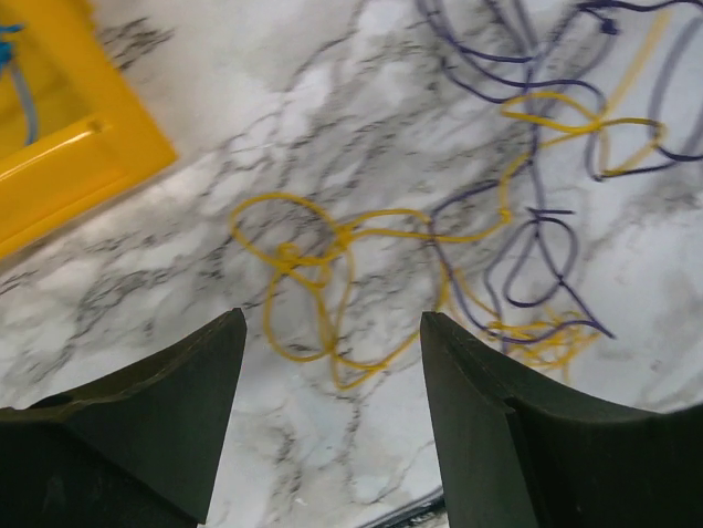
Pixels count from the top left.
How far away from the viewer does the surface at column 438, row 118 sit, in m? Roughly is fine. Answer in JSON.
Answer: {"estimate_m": 0.19}
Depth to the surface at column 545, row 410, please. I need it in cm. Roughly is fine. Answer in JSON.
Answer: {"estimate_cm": 7}
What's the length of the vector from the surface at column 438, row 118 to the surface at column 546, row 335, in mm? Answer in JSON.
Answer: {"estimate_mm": 127}
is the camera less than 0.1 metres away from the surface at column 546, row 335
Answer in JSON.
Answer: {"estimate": false}
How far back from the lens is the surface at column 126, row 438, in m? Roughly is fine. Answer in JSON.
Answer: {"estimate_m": 0.07}
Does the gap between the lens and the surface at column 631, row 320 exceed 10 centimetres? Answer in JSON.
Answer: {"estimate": true}
